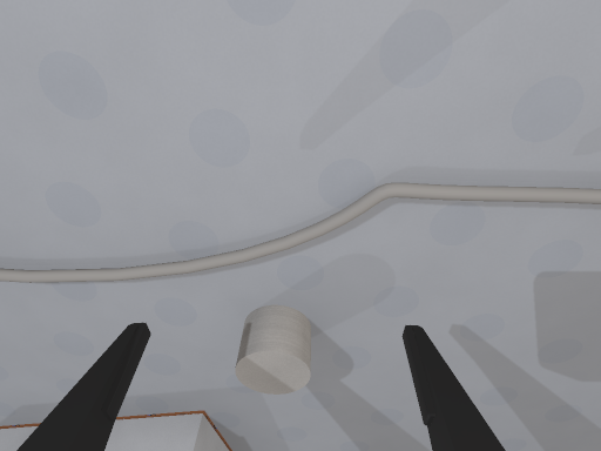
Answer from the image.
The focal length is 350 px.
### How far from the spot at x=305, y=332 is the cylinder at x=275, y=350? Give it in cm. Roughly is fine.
The distance is about 2 centimeters.

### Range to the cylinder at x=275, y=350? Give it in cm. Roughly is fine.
Approximately 15 centimeters.

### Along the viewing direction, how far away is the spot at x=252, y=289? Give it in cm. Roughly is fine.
Around 17 centimeters.

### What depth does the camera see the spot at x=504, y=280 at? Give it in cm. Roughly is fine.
The camera is 16 centimeters from the spot at x=504, y=280.

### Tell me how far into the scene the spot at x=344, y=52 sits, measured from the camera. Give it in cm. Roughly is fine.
The depth is 11 centimeters.

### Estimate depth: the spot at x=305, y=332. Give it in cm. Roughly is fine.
Its depth is about 17 centimeters.

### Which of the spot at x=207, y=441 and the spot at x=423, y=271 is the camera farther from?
I think the spot at x=207, y=441.

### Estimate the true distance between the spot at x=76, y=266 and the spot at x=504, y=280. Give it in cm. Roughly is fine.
I get 19 centimeters.

